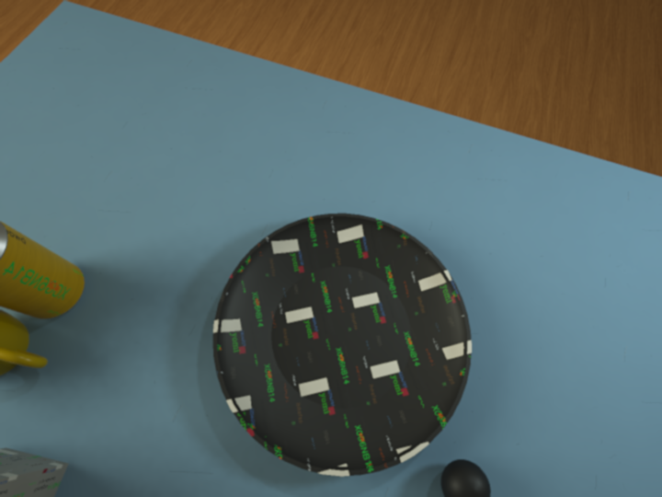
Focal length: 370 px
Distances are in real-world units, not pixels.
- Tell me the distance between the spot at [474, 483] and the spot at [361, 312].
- about 186 millimetres
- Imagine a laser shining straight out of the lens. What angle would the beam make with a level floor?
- about 67°
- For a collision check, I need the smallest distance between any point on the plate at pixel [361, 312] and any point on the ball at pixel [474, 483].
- about 28 millimetres
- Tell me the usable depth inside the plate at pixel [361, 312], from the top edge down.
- about 30 millimetres
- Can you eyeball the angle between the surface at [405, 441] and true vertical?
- about 52°
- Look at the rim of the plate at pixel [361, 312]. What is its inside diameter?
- about 255 millimetres
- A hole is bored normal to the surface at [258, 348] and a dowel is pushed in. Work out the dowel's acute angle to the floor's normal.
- about 23°
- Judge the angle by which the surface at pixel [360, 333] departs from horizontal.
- about 0°
